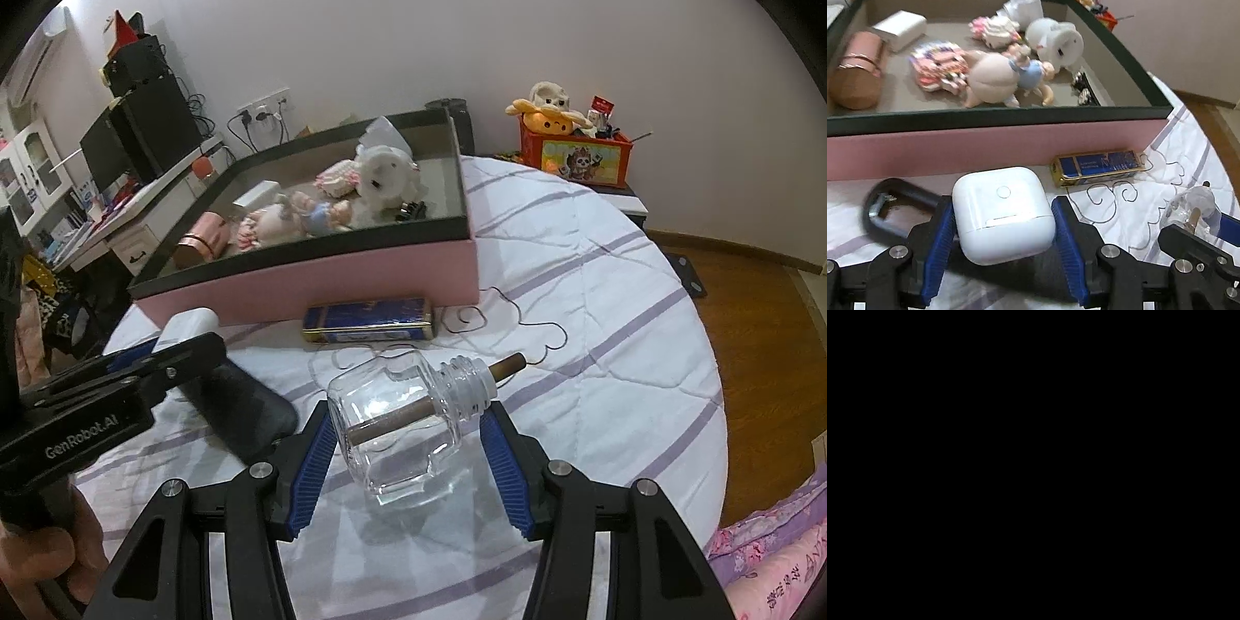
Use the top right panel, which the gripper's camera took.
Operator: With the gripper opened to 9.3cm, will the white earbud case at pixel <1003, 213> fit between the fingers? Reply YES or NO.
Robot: YES
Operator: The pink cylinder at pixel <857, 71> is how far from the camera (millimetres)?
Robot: 162mm
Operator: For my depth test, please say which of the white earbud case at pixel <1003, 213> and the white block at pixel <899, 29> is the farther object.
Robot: the white block
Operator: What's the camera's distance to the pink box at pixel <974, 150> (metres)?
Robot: 0.158m
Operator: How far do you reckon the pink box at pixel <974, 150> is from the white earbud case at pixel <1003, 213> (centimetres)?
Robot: 6.4cm
